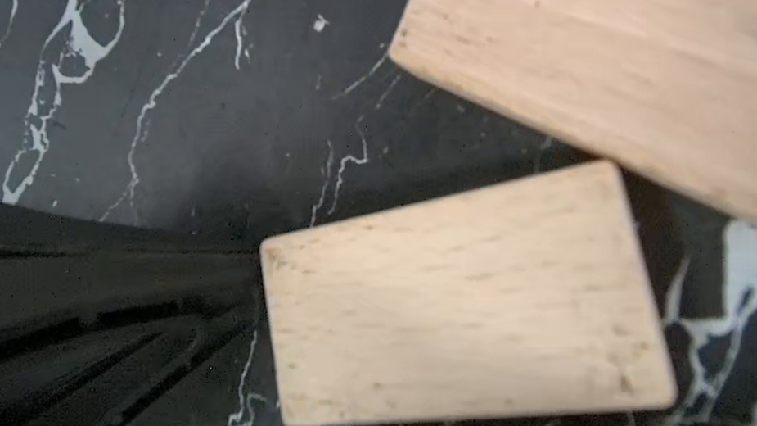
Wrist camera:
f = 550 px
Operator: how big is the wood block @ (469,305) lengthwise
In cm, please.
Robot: 5.5 cm, roughly.
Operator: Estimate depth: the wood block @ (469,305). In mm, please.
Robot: 76 mm.
